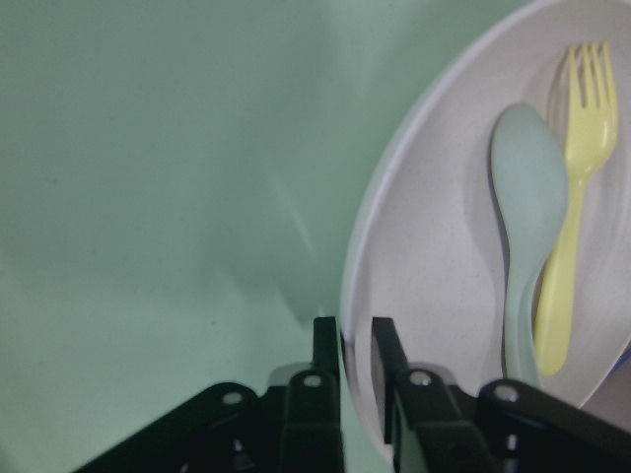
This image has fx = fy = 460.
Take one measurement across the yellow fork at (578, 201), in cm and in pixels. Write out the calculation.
Physical size ≈ 15.6 cm
Edges: (558, 369), (598, 47)
Size in the image = √((598 - 558)² + (369 - 47)²) = 324 px
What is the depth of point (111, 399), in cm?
14.1
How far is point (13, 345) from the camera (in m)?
0.123
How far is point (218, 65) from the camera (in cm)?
12.9
